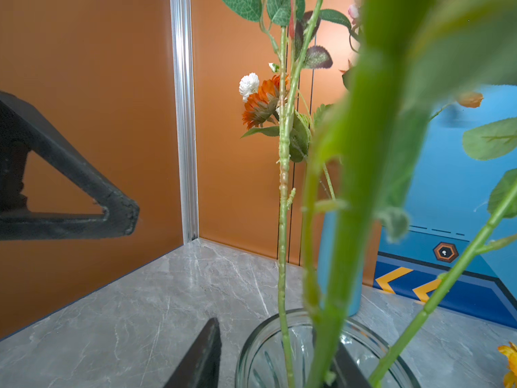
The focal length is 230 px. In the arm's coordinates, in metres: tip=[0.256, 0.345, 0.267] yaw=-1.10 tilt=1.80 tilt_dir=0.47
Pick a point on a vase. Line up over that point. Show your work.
Vase: at (261, 380)
Going straight down, the gripper lands: below the picture
Gap right in the picture ≈ -0.001 m
Gap up in the picture ≈ 0.029 m
Picture right, in the arm's axes = (cos(yaw), sin(yaw)) = (cos(-1.10), sin(-1.10)) = (0.454, -0.891)
Picture up, in the arm's axes = (-sin(yaw), cos(yaw)) = (0.891, 0.454)
Move = gap right × picture right + gap up × picture up = -0.001 × (0.454, -0.891) + 0.029 × (0.891, 0.454) = (0.025, 0.014) m
New position = tip + move = (0.256, 0.345) + (0.025, 0.014) = (0.281, 0.359) m
Distance to move = √(0.025² + 0.014²) = 0.029 m
Lined up before moving (within 0.02 m)? 0.029 ≥ 0.02, so no
